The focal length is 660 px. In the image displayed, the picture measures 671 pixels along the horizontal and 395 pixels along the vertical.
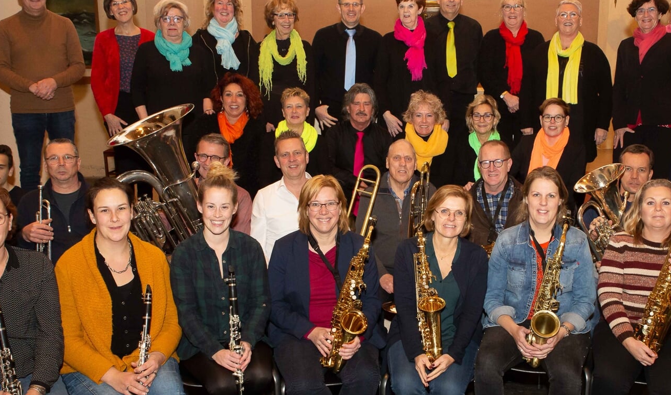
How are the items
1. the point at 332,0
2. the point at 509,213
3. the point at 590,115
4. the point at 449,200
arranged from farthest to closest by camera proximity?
the point at 332,0 > the point at 590,115 > the point at 509,213 > the point at 449,200

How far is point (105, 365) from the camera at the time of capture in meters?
2.77

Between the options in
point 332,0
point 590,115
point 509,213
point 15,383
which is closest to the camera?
point 15,383

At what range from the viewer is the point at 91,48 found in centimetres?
966

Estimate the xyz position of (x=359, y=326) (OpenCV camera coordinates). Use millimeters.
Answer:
(109, 579, 2942)

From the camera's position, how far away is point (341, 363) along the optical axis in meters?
2.98

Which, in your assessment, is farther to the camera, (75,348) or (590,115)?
(590,115)

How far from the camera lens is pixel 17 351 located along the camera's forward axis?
270cm

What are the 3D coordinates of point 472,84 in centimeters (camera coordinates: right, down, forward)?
(104, -85, 493)

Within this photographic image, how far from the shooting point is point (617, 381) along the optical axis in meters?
2.78

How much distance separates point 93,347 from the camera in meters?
2.84

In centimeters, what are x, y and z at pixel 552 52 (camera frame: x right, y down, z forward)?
(156, -104, 467)

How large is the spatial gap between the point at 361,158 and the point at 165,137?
1.31m

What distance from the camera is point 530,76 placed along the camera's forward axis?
475cm

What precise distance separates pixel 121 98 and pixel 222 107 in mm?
893

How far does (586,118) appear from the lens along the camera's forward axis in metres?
4.72

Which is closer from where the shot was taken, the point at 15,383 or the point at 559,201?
the point at 15,383

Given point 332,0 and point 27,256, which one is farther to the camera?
point 332,0

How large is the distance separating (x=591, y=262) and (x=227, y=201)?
1732mm

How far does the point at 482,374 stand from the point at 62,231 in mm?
2350

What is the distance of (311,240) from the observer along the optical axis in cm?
318

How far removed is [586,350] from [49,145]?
9.78 feet

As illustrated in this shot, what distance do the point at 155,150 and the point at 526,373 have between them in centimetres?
231
